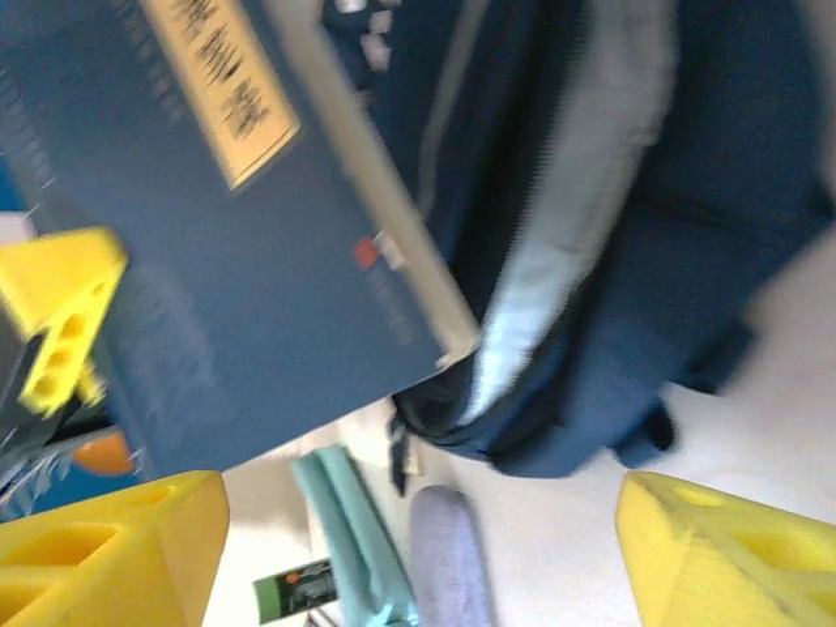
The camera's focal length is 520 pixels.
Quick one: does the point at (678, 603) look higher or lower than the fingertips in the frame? In the frame, the point at (678, 603) appears lower than the fingertips.
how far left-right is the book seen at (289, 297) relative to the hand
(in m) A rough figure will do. 0.04 m left, roughly.
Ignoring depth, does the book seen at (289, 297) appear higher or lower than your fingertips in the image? In the image, the book seen at (289, 297) appears higher than the fingertips.
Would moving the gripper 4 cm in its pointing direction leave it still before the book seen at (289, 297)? Yes.
